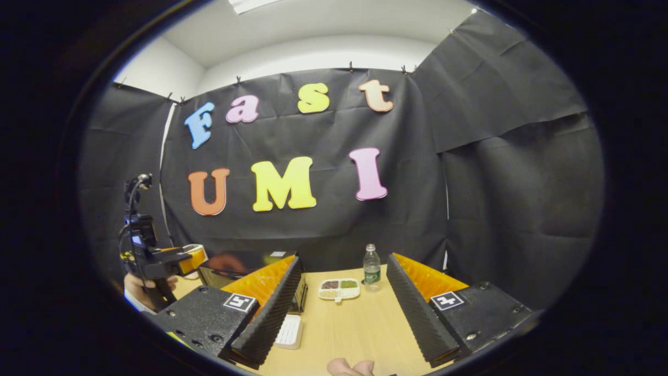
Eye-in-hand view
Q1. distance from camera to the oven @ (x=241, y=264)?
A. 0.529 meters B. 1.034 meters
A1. A

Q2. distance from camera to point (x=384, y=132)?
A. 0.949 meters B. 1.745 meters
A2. A

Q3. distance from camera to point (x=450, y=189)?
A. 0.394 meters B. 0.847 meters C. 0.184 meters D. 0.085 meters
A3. B

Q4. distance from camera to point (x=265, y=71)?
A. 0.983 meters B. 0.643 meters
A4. A

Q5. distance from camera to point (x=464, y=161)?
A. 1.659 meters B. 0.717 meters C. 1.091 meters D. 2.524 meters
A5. B

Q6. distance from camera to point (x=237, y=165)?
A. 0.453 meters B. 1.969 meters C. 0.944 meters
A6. C

